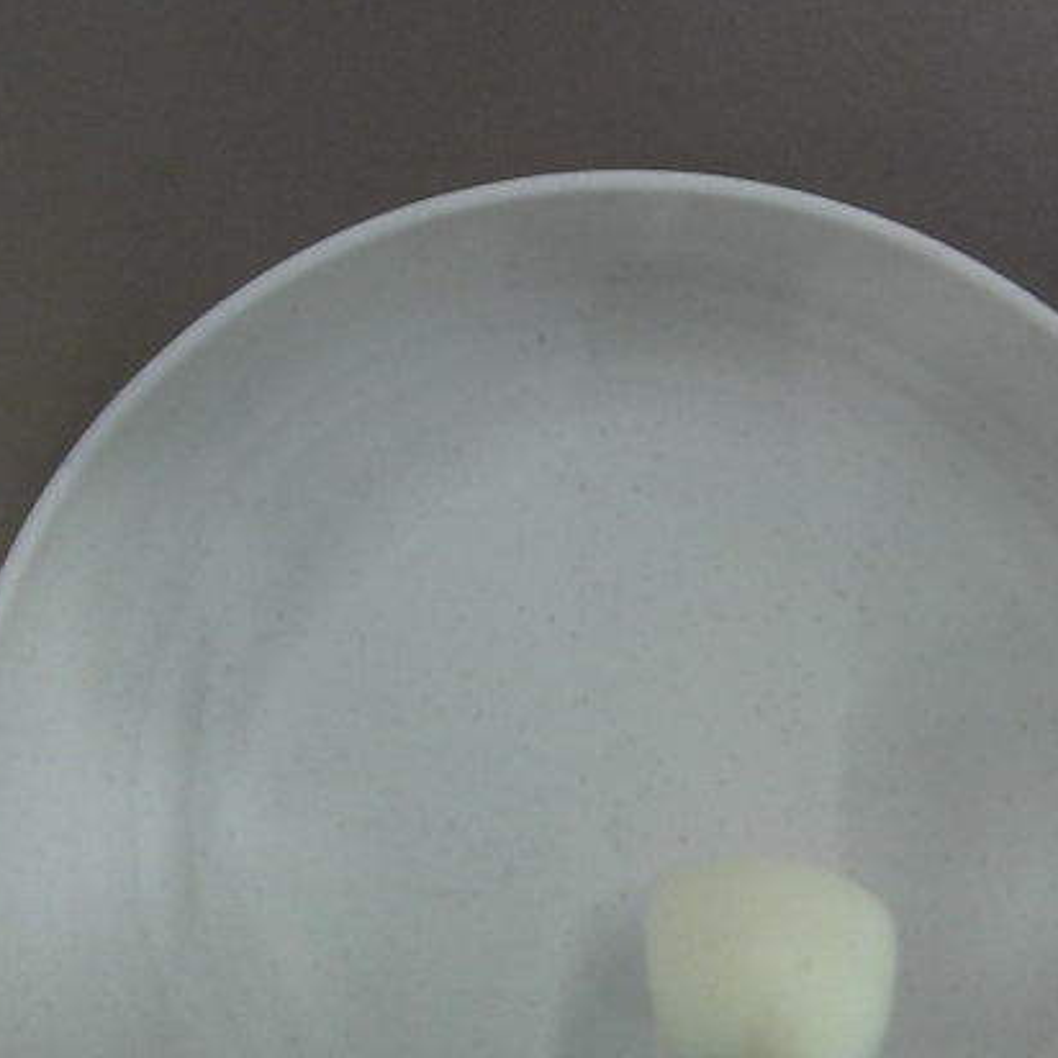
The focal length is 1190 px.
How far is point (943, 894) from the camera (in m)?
0.18
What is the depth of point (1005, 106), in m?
0.19
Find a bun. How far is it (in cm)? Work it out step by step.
Position in the image: (774, 969)
Edge pixels: (648, 959), (897, 959)
Apparent span = 897 - 648 = 249 px
Actual span ~ 3.8 cm
Depth = focal length * actual span / apparent span = 1190 * 3.8 / 249 = 18.2 cm
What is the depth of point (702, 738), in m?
0.19
